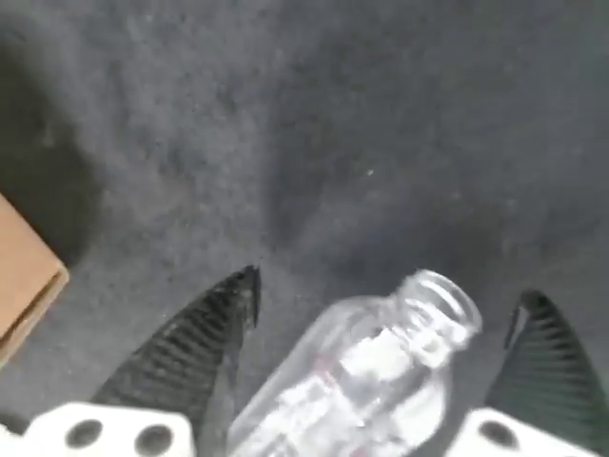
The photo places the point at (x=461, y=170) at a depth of 11 centimeters.
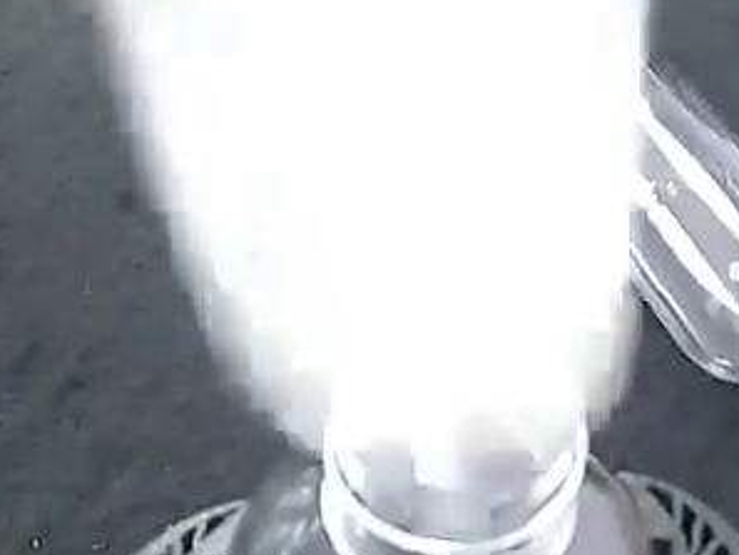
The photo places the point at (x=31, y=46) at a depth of 34 centimeters.
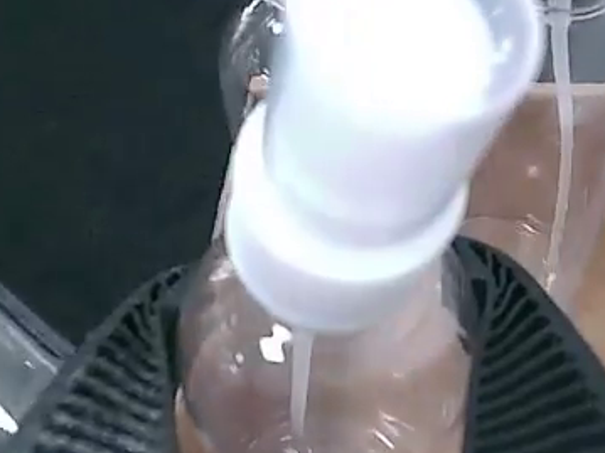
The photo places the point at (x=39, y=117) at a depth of 25 centimeters.
